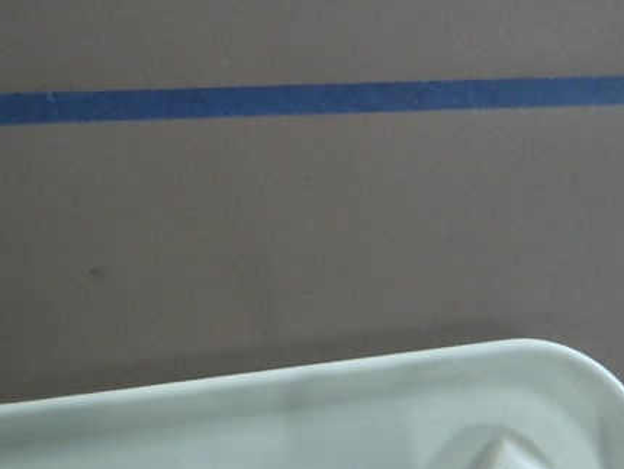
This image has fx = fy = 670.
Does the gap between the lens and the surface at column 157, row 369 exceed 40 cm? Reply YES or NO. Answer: NO.
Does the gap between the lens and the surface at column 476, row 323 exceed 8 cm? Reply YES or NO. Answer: YES.
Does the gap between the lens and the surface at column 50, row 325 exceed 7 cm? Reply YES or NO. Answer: YES.
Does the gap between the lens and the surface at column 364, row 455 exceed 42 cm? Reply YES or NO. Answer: NO.
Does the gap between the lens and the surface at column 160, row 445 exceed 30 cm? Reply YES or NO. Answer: NO.
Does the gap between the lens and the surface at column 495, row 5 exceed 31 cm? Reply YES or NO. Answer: NO.
